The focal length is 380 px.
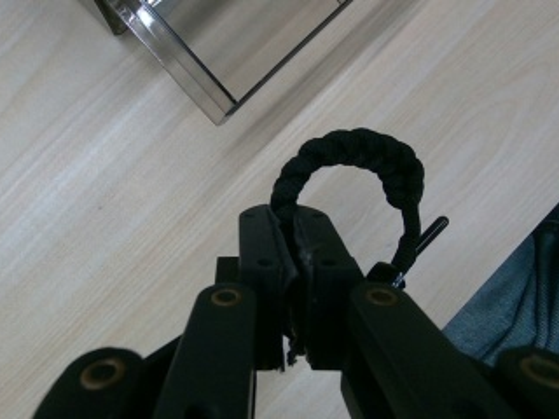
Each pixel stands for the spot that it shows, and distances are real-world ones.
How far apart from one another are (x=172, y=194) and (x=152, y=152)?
0.023 meters

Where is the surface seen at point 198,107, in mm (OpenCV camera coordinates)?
(-41, -52, 190)

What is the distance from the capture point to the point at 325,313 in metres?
0.080

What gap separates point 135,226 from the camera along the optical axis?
189mm

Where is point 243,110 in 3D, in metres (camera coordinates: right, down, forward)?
(-0.019, -0.052, 0.198)

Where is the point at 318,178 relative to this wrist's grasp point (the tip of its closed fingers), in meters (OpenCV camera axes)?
(0.020, -0.024, 0.093)

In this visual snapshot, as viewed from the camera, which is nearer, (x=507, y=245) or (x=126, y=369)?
(x=126, y=369)

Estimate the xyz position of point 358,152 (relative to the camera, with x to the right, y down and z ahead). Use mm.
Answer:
(21, -15, 102)

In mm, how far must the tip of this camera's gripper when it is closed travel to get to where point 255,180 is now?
90

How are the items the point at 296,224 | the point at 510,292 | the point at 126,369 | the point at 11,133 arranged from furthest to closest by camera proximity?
the point at 510,292
the point at 11,133
the point at 296,224
the point at 126,369

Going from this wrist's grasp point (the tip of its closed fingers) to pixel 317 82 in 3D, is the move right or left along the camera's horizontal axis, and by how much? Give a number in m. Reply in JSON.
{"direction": "right", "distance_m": 0.019}

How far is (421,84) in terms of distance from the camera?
21.7 centimetres

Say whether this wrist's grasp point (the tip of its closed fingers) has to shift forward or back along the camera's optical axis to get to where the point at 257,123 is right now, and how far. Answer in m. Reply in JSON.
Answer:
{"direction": "forward", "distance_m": 0.086}

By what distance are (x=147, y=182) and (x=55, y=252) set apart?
0.191ft

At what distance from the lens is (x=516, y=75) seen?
0.228m

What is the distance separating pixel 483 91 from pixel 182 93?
0.553 ft

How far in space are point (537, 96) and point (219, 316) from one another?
0.244 m

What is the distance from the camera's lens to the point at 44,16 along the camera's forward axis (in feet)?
0.581

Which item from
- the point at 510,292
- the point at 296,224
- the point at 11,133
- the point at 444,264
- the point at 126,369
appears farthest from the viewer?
the point at 510,292

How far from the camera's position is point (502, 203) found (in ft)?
0.750

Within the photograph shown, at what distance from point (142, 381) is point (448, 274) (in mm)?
204

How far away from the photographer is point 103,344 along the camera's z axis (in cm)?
18.8

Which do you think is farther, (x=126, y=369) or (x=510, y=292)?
(x=510, y=292)

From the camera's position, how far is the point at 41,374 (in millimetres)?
183

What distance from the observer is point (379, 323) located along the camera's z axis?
0.065 m

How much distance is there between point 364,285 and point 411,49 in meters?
0.182

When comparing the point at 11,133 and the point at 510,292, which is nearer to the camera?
the point at 11,133
